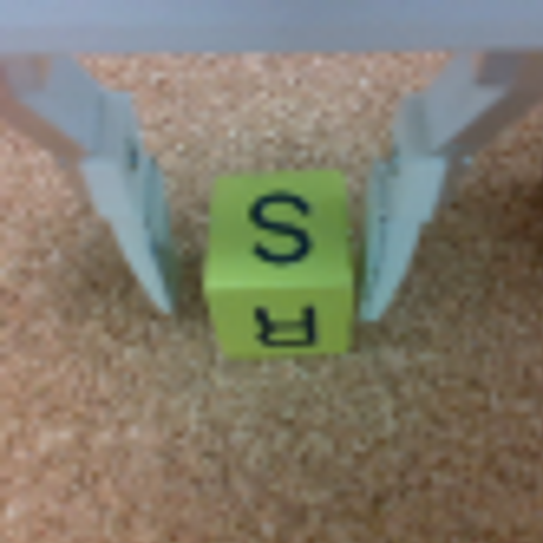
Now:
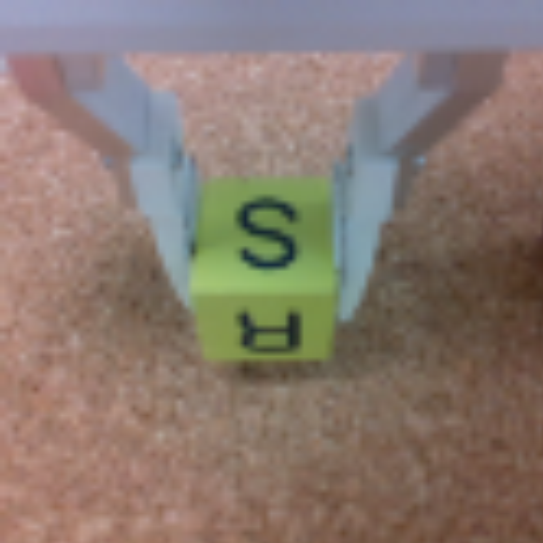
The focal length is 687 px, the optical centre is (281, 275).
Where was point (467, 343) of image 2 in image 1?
[456, 282]
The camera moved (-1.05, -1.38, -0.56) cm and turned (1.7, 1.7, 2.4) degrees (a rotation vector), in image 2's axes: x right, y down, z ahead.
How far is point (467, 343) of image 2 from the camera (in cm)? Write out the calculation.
Same point in image 1: (456, 282)
Lens distortion: small
With the camera's turn undone = (456, 282) rotated by (-1.7, -1.7, -2.4) degrees = (435, 295)
Disparity in y = 295 - 343 = -48 px
Pixels from centre = 295 - 275 = 20 px
Depth = (focal length · move down - pixels from centre · move ahead) / disparity = (687 · (-1.38) - 20 · (-0.56)) / (-48) = (-948.06 - (-11.2)) / (-48) = -936.86 / (-48) = 19.5 cm
